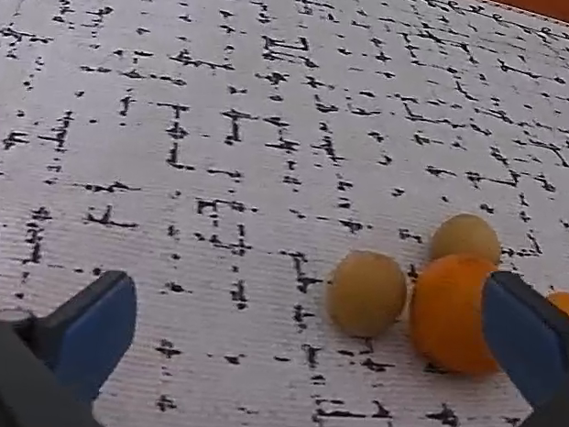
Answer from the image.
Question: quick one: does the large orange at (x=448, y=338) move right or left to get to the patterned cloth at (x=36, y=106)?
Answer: Left

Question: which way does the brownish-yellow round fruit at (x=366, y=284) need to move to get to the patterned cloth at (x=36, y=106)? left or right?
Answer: Left

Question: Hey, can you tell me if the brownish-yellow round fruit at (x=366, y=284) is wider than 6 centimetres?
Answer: Nope

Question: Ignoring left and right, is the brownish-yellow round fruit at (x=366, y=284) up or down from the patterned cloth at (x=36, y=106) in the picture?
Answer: Down

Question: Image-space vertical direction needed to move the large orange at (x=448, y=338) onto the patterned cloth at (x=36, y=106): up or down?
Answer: Up

